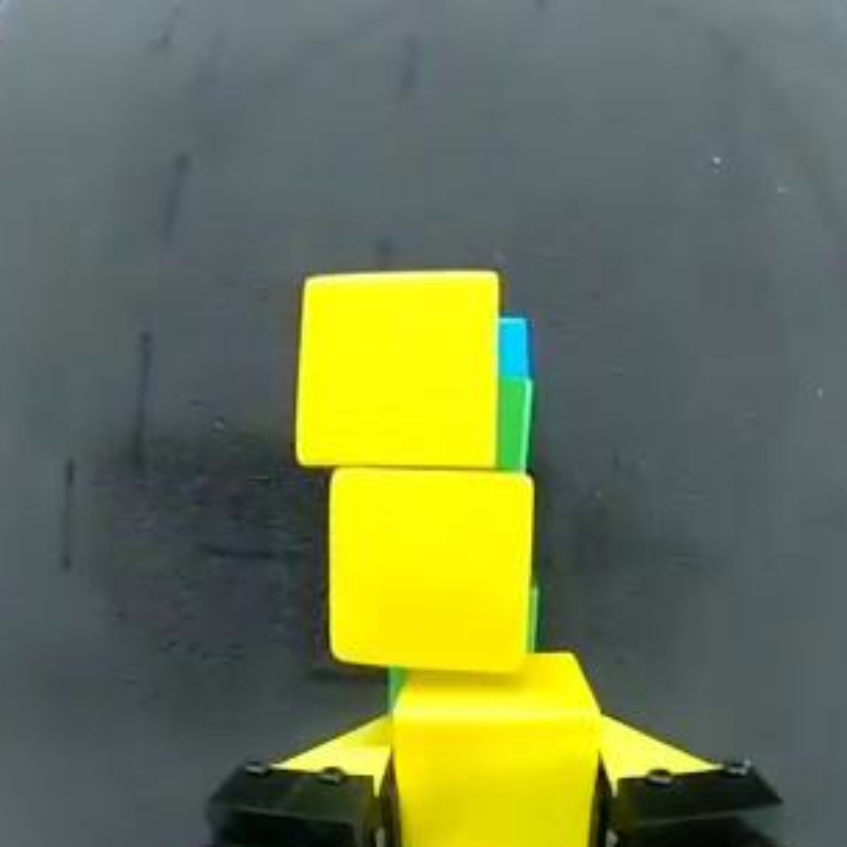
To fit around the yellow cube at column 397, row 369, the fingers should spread 3.0 centimeters.
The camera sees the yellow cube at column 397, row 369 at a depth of 8.5 centimeters.
